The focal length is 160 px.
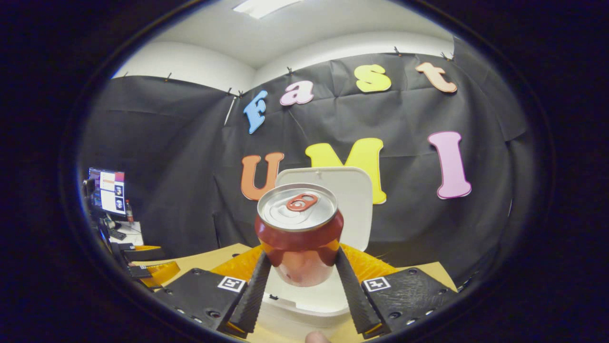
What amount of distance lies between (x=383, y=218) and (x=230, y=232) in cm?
94.4

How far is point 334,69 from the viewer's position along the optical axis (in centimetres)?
70.4

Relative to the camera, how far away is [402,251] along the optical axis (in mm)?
449

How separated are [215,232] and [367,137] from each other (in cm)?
120.4

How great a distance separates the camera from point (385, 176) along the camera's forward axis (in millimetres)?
538

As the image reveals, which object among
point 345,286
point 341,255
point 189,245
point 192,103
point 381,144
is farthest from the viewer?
point 192,103

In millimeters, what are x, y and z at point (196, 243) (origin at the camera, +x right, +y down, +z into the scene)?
(-801, 550, 781)

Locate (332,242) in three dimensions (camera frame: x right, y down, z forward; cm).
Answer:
(1.7, 4.9, 9.0)

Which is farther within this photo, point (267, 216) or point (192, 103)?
point (192, 103)

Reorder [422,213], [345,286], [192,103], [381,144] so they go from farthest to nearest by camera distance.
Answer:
[192,103], [381,144], [422,213], [345,286]

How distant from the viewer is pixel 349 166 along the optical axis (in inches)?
24.24

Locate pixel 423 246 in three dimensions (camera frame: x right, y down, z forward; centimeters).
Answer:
(47.6, 31.8, 40.7)

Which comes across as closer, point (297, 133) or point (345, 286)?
point (345, 286)

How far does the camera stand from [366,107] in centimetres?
60.4

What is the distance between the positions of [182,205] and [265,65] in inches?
88.38

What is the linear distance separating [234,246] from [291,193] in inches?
37.18

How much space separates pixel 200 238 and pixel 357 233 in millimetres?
1109

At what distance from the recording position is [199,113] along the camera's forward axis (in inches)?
34.73

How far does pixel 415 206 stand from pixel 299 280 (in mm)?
542

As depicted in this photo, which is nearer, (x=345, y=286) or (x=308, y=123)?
(x=345, y=286)

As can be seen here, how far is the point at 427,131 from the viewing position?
45.0 centimetres

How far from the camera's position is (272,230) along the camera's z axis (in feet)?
0.282

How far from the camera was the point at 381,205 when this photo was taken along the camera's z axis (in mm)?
529
